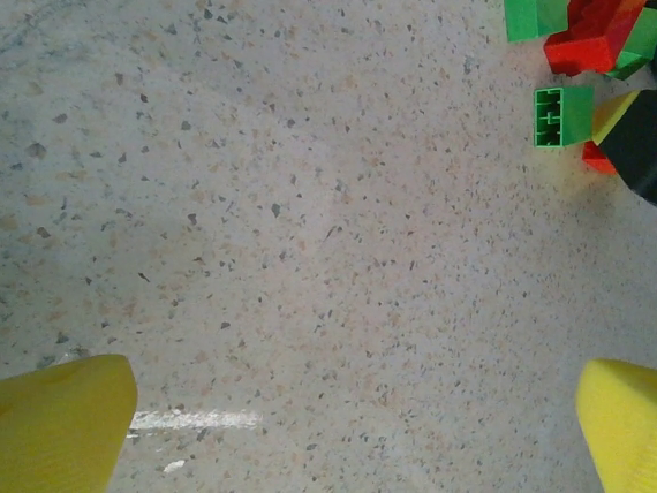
Query: What's the straight-line gap from fingertip to the small red plastic brick at x=605, y=6? Answer in cm. Digits only.
Result: 24.3
